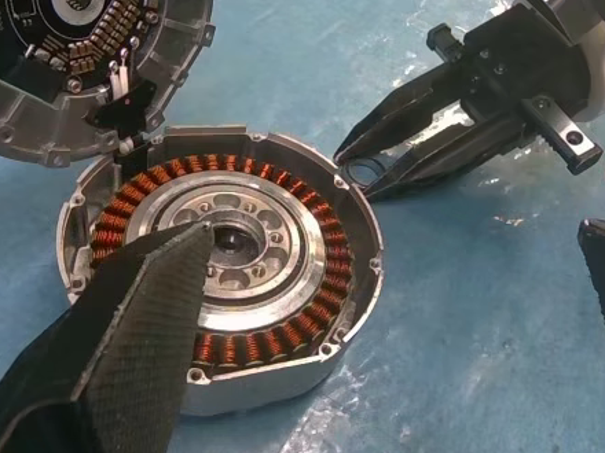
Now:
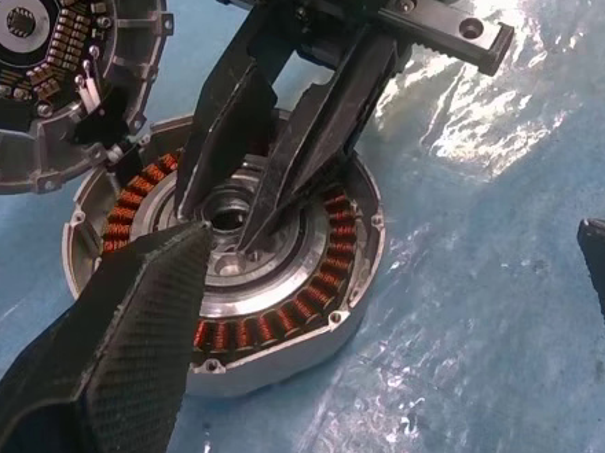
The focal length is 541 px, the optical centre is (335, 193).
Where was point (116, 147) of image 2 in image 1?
[129, 140]
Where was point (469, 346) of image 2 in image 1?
[436, 409]
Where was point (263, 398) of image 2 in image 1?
[226, 426]
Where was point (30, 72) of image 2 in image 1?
[72, 44]
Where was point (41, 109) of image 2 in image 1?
[72, 83]
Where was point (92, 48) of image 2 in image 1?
[134, 39]
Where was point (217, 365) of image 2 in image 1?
[201, 376]
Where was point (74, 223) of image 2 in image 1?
[73, 204]
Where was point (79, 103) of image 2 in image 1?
[107, 87]
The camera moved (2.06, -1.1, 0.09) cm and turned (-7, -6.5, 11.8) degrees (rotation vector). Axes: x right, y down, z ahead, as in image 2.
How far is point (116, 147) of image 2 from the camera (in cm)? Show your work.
In image 1: (129, 140)
Lens distortion: small
Without the rotation = (129, 140) rotated by (7, 6.5, -11.8) degrees = (181, 112)
Parallax in x = 181 - 116 = 65 px
Pixels from centre = 181 - 335 = -154 px
Depth = (focal length · move right - pixels from centre · move ahead) / parallax = (541 · 2.06 - (-154) · 0.09) / 65 = (1114.46 - (-13.86)) / 65 = 1128.32 / 65 = 17.4 cm
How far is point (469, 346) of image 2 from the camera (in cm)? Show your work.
In image 1: (436, 409)
Lens distortion: small
Without the rotation = (436, 409) rotated by (7, 6.5, -11.8) degrees = (531, 311)
Parallax in x = 531 - 469 = 62 px
Pixels from centre = 531 - 335 = 196 px
Depth = (focal length · move right - pixels from centre · move ahead) / parallax = (541 · 2.06 - 196 · 0.09) / 62 = (1114.46 - 17.64) / 62 = 1096.82 / 62 = 17.7 cm
